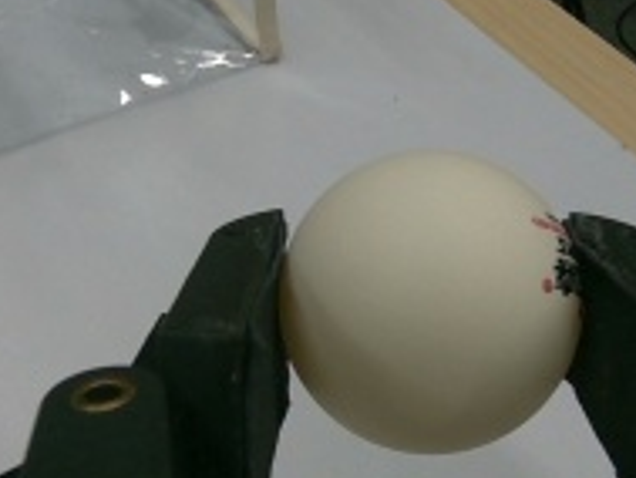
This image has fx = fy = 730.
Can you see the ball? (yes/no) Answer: yes
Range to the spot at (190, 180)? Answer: It's about 0.314 m away.
